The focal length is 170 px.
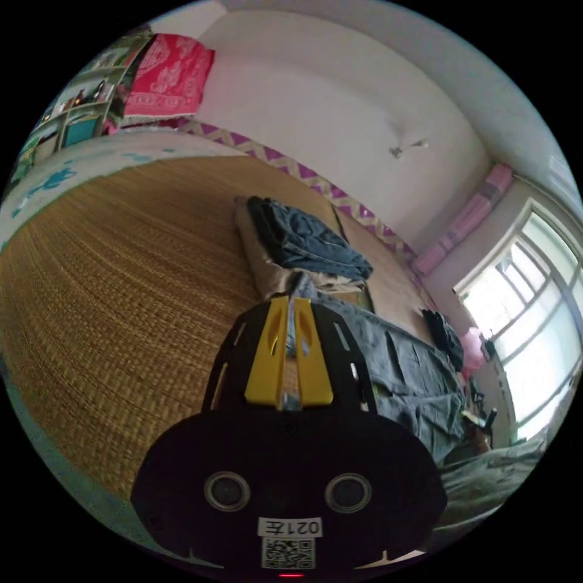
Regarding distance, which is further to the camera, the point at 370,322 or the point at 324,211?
the point at 324,211

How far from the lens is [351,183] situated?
1646 mm

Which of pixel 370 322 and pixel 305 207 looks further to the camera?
pixel 305 207

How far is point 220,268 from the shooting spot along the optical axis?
0.337m

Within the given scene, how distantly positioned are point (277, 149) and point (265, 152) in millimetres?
133

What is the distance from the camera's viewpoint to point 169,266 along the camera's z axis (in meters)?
0.270

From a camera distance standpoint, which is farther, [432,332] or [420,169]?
[420,169]

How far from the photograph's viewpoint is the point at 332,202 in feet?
5.955

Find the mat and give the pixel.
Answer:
[121,279]

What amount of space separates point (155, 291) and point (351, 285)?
0.535m

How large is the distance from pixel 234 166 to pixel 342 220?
0.953 metres

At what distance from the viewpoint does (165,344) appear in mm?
199

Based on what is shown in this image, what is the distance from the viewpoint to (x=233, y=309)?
0.971ft

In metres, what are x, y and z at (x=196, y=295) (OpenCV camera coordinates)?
(-0.173, -0.001, 0.272)

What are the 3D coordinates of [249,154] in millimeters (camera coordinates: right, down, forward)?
(-488, -1518, 1435)

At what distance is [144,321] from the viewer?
0.195m

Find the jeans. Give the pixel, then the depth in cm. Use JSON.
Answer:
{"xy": [407, 370], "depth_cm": 47.2}

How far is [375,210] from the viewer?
6.009 feet

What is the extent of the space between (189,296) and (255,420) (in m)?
0.275
